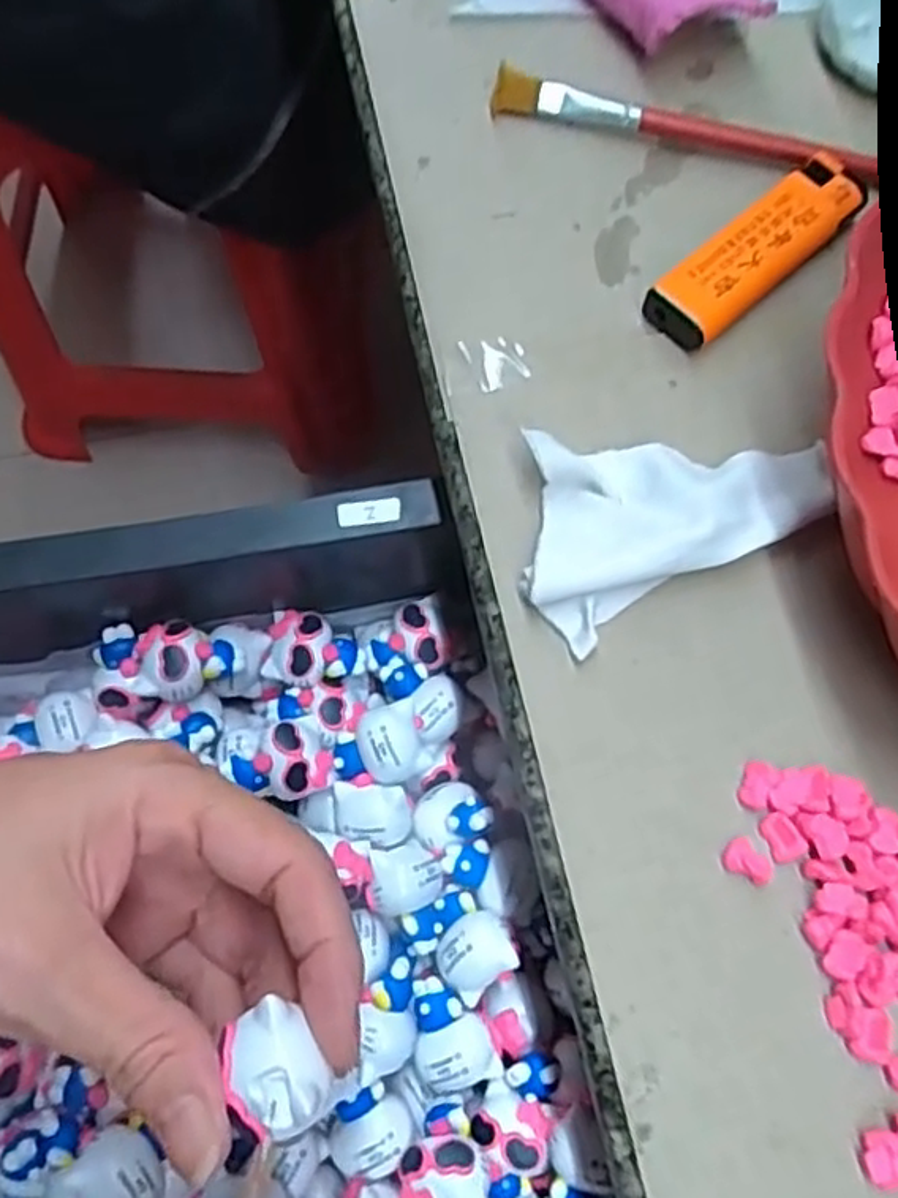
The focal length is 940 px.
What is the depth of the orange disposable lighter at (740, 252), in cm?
28.9
